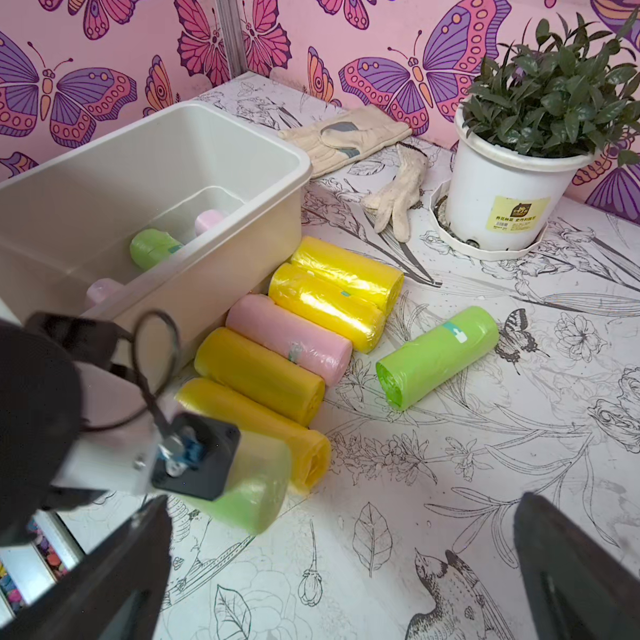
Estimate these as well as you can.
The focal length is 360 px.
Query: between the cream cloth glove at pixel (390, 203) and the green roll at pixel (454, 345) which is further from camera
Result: cream cloth glove
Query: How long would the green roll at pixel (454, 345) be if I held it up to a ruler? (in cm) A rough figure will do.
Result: 13
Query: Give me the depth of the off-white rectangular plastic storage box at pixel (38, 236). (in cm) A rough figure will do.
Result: 38
